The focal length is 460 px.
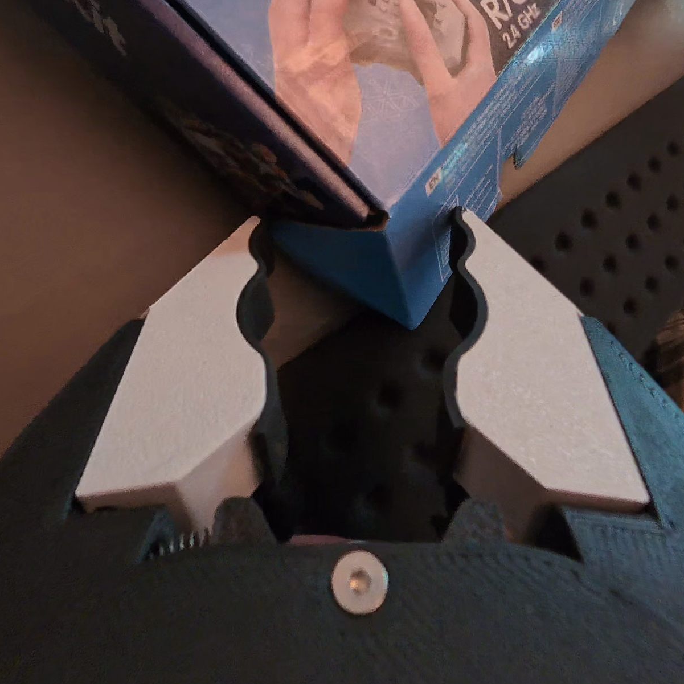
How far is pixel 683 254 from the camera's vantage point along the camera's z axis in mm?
232

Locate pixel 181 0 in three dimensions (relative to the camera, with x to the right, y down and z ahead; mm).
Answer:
(-34, -72, 87)

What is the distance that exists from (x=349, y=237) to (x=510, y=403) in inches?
2.59

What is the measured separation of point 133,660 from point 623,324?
22.6 centimetres

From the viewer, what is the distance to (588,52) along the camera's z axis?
18.5 cm

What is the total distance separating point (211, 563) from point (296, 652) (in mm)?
13

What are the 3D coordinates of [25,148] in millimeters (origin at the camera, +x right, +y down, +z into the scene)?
(-94, -58, 132)

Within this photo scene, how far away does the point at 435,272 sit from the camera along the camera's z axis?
0.480 feet

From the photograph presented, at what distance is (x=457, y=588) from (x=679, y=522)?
0.103 ft

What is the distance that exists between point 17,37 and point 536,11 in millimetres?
163

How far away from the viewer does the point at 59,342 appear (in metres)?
0.14

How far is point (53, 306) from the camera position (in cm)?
13.8

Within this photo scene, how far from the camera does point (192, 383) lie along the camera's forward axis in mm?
81

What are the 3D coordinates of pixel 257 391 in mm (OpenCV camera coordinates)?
(-14, 7, 79)

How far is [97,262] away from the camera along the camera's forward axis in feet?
0.47

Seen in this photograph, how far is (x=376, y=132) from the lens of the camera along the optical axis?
0.353 ft

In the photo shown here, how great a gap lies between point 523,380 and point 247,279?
6.0 cm

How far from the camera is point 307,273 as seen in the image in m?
0.17
